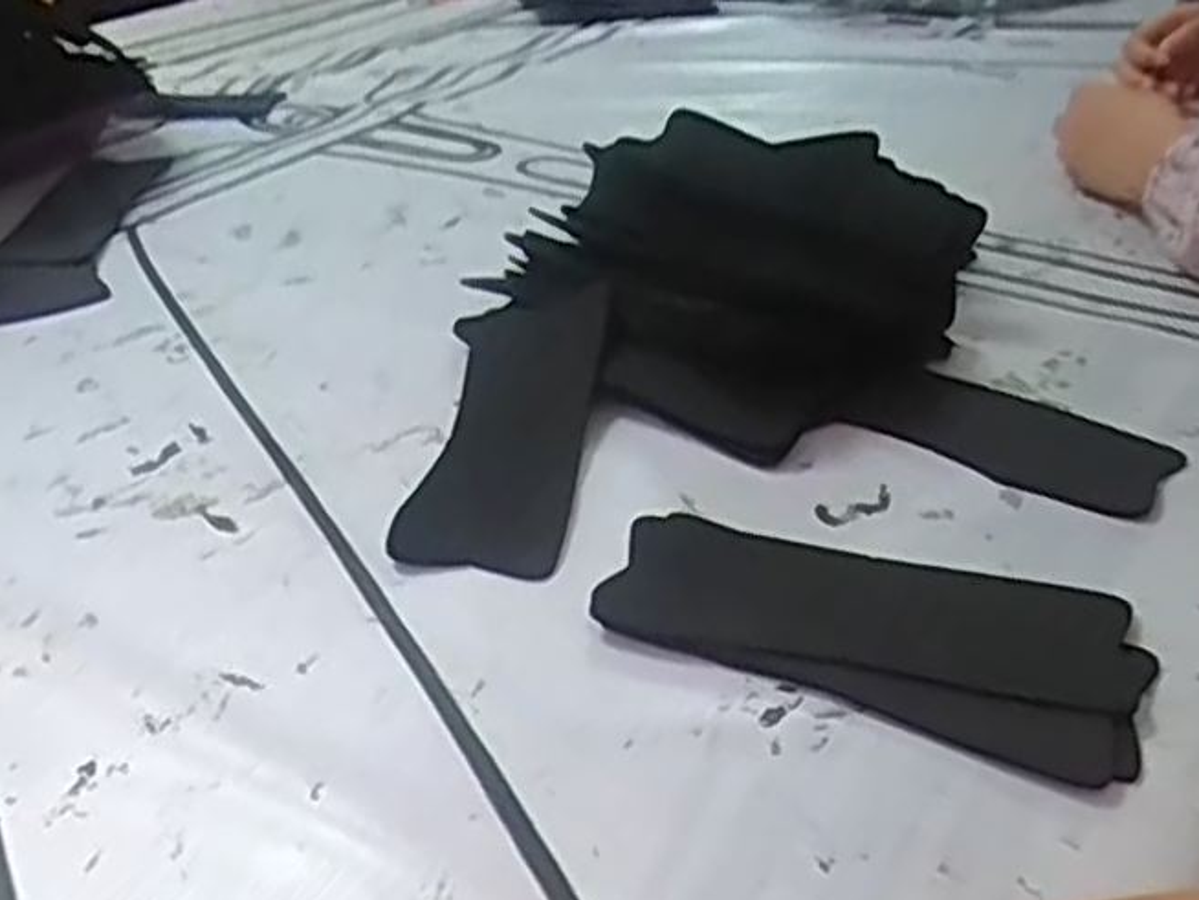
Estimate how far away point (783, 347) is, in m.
0.569
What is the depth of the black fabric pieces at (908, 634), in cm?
44.6
